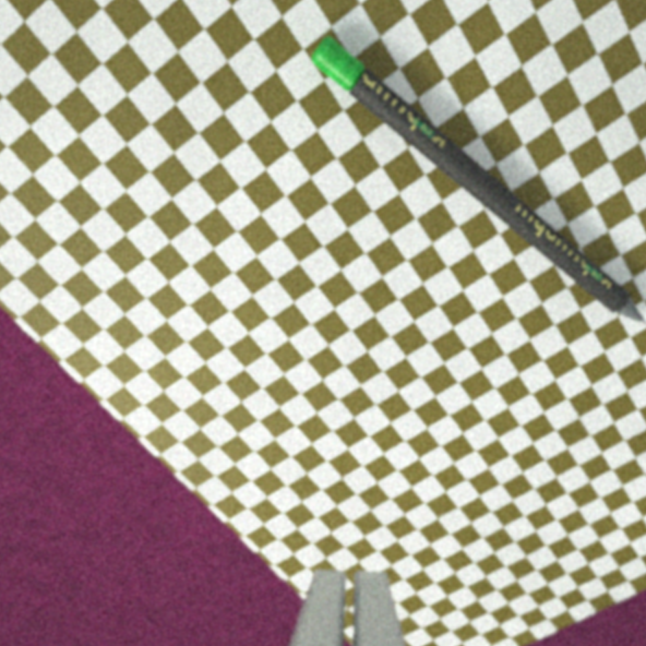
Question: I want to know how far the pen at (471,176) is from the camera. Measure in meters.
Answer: 0.195 m.

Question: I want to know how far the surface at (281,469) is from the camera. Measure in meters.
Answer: 0.252 m.

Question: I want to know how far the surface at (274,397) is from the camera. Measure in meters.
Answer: 0.239 m.

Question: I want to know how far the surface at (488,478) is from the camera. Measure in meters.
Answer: 0.250 m.

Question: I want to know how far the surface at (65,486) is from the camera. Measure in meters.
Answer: 1.222 m.

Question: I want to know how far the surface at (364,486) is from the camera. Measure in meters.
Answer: 0.254 m.

